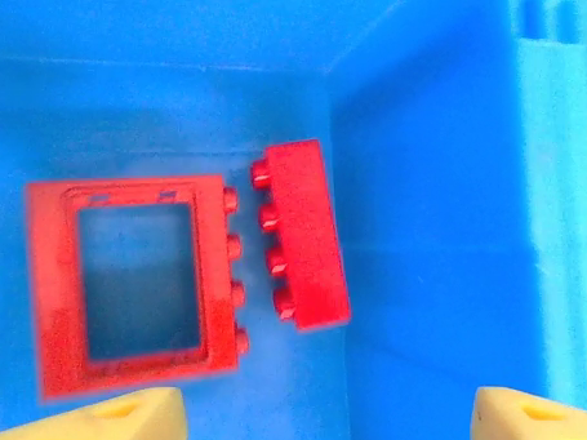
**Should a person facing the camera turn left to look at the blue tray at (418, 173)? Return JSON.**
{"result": "yes"}

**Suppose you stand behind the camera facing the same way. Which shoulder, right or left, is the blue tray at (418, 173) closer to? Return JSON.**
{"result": "right"}

